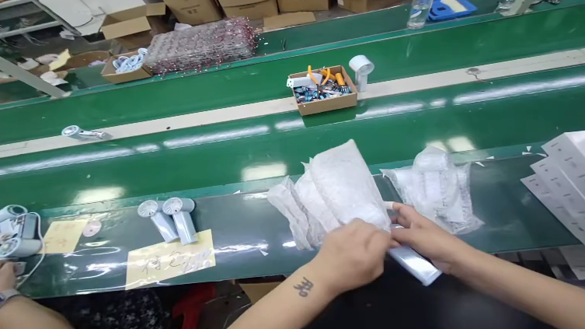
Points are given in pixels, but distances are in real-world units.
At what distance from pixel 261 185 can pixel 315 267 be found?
14.88 inches

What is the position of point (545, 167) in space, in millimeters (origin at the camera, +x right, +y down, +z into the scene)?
(521, 7, 493)

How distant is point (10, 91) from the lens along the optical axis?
4.550 feet

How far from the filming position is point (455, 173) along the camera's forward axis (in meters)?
0.535

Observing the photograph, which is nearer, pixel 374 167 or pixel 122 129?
pixel 374 167

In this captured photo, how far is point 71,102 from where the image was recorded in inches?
51.45

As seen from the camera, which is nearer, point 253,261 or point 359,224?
point 359,224

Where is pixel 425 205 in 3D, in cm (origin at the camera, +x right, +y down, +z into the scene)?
(28.9, 11.5, 54.2)

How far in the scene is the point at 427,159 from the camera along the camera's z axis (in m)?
0.533

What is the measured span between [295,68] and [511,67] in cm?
81.9

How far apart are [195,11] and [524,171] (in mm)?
3361

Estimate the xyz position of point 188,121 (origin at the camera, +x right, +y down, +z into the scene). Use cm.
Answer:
(-36.6, -20.4, 85.3)

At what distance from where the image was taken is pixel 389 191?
0.659 meters

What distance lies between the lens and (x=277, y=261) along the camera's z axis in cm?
61.1

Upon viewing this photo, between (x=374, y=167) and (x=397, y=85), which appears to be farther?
(x=397, y=85)

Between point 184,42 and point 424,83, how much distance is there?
40.07 inches

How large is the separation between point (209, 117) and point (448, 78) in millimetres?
827

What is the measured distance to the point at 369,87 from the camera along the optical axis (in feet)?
2.586

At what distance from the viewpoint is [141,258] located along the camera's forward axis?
67.6cm

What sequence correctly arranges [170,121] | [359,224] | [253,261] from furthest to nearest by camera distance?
[170,121] > [253,261] > [359,224]

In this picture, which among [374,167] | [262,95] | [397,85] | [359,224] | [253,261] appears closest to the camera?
[359,224]

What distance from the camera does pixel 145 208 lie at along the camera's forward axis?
0.668 metres

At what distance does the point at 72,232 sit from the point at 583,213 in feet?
3.981
